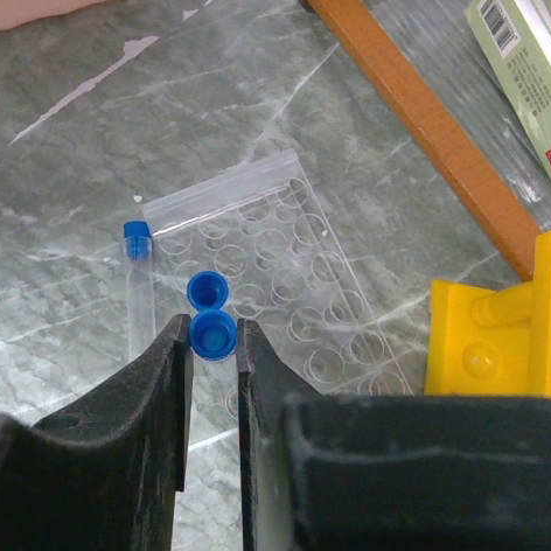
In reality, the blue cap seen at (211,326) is 1.2 cm wide.
